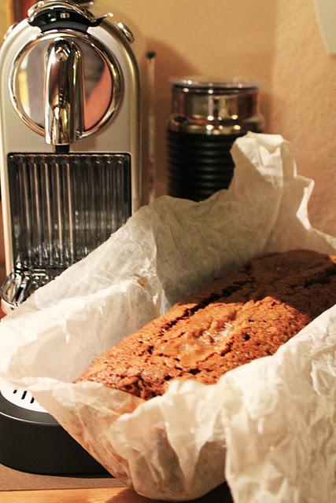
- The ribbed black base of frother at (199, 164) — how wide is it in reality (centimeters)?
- 9.4 cm.
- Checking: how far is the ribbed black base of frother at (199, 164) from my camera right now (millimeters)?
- 1128 mm.
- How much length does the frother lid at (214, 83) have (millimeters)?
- 94 mm.
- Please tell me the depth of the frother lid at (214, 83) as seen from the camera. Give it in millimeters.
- 1131 mm.
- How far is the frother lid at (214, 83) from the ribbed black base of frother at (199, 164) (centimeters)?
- 8.8 cm.
